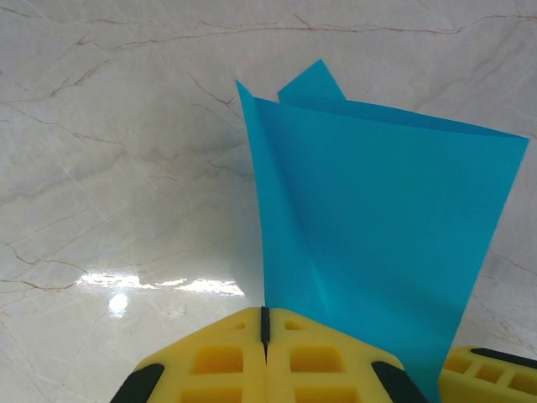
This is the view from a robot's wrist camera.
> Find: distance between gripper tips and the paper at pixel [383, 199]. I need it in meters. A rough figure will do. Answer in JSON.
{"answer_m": 0.07}
